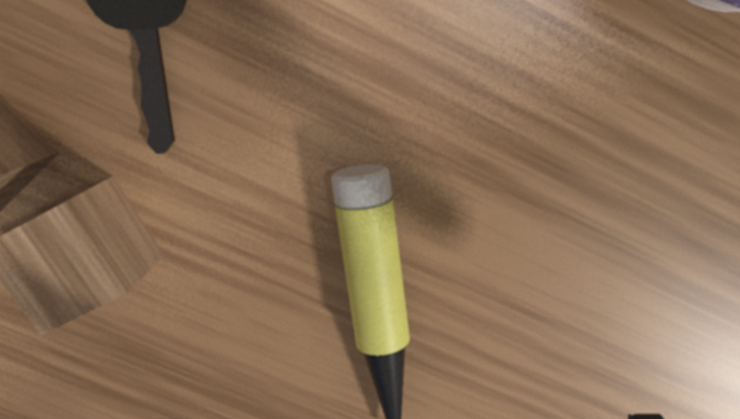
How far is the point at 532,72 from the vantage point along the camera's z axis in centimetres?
16.1

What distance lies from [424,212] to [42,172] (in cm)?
10.7

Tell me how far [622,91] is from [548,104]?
0.019 meters

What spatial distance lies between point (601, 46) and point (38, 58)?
0.147 meters

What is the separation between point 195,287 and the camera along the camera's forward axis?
18.2 centimetres

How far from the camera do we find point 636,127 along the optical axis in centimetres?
16.4

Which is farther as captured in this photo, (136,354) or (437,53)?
(136,354)

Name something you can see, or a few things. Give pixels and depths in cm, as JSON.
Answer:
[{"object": "key", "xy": [144, 19], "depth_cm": 15.7}, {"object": "marker", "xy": [374, 280], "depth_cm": 16.3}, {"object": "block", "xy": [73, 256], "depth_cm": 15.2}]

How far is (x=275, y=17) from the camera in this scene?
0.523 feet

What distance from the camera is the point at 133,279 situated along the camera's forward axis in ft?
0.522

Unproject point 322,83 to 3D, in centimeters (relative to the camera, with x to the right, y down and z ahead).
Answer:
(-1.2, -3.3, 16.4)

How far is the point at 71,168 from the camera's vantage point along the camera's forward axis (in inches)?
6.80

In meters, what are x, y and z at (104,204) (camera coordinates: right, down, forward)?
(-0.069, -0.001, 0.163)

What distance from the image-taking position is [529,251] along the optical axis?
17.6 cm

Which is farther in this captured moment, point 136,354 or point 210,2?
point 136,354

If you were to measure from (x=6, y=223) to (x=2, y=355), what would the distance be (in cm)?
4.3

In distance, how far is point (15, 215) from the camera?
0.582ft
